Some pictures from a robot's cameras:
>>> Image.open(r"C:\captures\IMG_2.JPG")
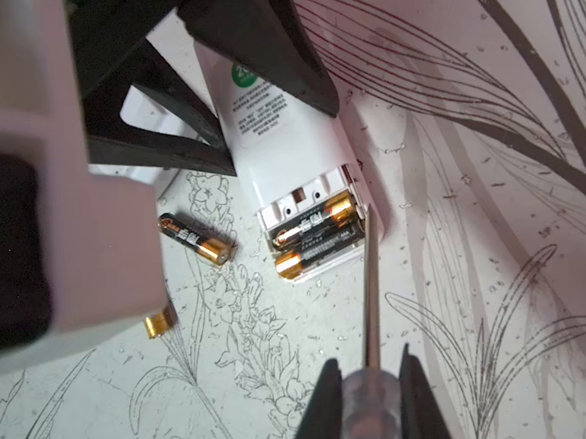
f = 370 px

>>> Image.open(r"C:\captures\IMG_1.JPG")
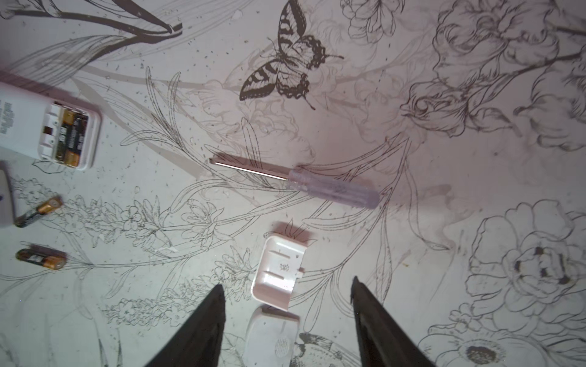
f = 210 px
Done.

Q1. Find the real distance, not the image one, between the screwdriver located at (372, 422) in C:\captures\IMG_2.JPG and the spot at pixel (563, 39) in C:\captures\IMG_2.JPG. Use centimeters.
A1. 14.5

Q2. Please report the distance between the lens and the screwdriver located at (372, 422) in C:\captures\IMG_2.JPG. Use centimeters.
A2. 7.5

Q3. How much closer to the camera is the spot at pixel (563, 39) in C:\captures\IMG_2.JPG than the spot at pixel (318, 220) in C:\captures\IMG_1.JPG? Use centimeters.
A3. 6.0

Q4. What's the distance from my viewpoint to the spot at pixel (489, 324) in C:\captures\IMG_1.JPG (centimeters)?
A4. 17.1

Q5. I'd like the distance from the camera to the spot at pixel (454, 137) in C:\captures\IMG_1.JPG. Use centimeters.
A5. 16.8

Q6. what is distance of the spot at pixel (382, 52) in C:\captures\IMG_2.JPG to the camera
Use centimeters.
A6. 15.7

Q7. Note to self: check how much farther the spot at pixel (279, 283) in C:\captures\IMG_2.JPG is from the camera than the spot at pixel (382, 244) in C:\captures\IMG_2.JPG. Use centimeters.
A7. 2.7

